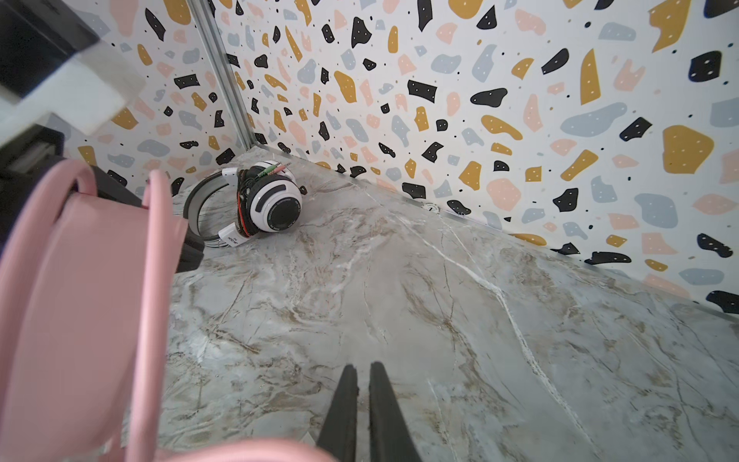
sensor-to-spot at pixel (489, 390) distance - 31.3 centimeters
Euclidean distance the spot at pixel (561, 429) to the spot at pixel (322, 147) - 63.0 centimeters
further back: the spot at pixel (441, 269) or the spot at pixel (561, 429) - the spot at pixel (441, 269)
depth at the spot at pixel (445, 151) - 48.4 centimeters
